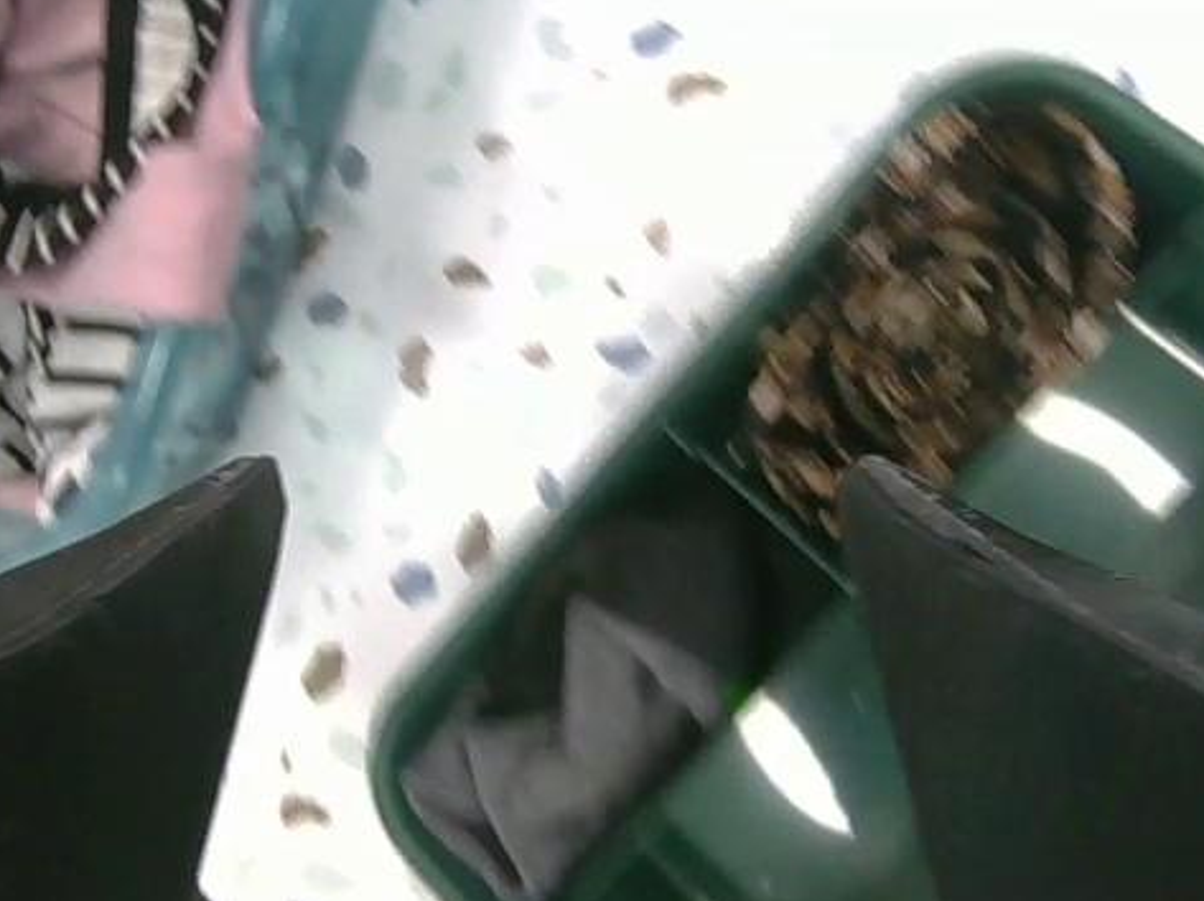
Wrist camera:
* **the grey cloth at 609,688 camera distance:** 24.1 centimeters
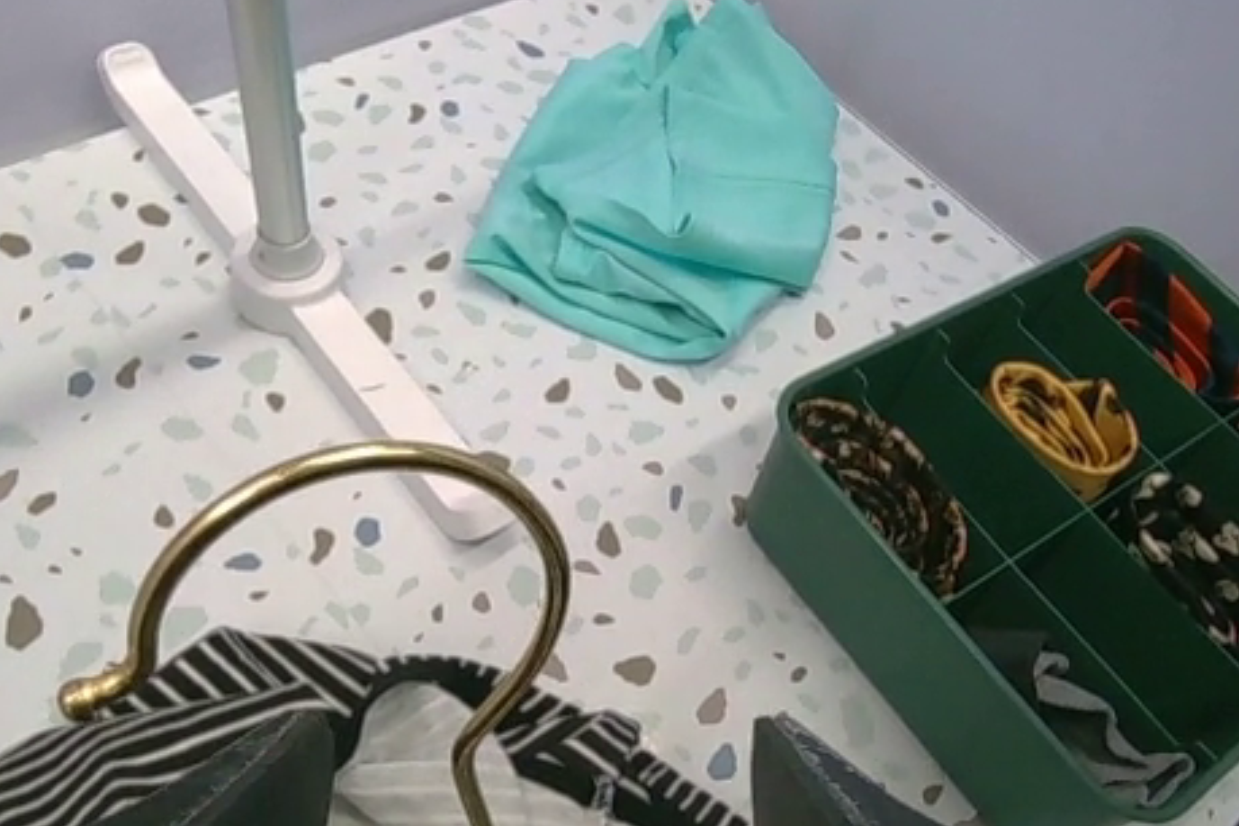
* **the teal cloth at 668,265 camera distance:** 57.1 centimeters
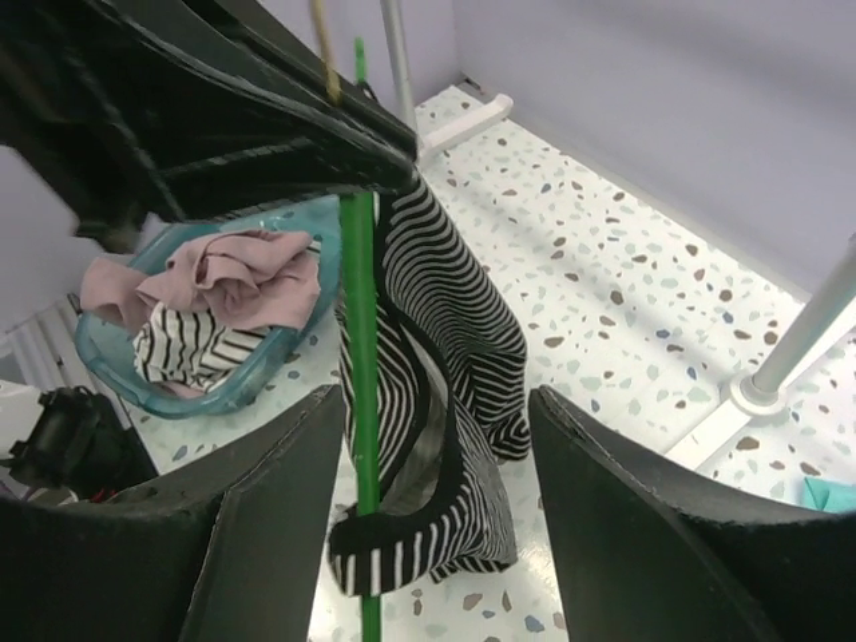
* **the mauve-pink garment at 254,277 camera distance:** 61.4 centimeters
